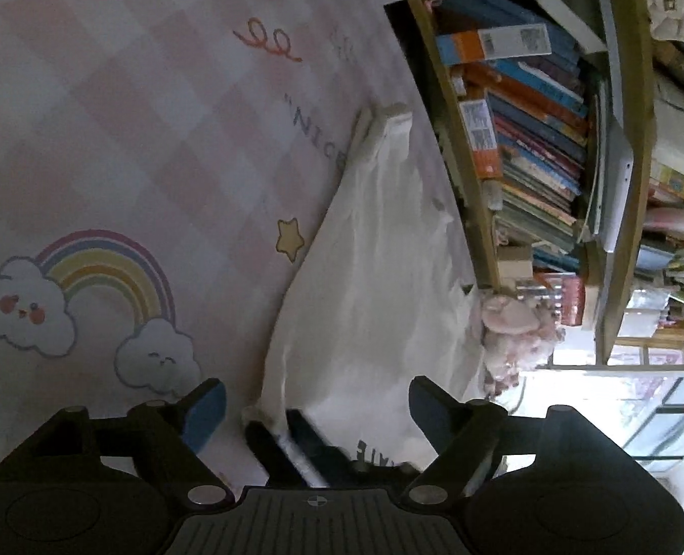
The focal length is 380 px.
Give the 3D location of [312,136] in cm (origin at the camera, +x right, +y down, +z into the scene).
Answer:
(-1.8, -9.0, 22.9)

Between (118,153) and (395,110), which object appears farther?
(395,110)

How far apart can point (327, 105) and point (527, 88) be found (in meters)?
0.38

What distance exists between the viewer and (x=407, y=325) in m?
0.34

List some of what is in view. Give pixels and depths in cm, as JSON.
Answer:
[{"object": "bookshelf", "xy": [535, 146], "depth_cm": 52.1}, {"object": "pink checked mat", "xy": [89, 111], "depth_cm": 10.5}, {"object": "white garment", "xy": [378, 267], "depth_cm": 29.8}]

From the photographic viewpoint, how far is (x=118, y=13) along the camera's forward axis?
0.11m

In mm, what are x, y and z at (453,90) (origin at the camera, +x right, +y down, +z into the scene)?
(150, -247, 443)

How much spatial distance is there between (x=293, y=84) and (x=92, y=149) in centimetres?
13.9

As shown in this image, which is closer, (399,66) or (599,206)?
(399,66)

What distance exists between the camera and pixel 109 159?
0.12 metres

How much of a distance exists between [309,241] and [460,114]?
361 millimetres

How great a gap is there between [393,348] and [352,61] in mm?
243

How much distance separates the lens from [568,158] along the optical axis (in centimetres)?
51.3

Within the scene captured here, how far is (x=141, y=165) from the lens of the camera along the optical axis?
0.418ft

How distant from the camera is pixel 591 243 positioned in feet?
2.51

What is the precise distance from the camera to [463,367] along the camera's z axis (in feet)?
1.92

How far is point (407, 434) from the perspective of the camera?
1.147 ft

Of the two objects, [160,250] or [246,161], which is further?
[246,161]
